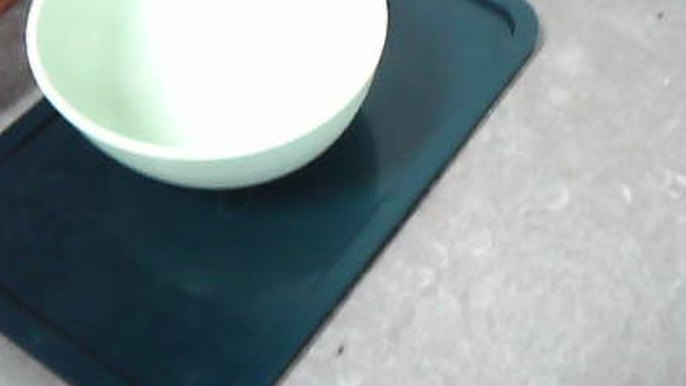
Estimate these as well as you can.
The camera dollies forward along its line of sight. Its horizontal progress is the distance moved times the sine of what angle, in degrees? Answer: 32°
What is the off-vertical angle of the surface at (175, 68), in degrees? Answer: 57°
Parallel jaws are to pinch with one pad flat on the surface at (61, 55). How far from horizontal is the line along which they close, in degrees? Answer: 24°
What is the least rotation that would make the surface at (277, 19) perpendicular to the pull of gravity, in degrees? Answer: 48°
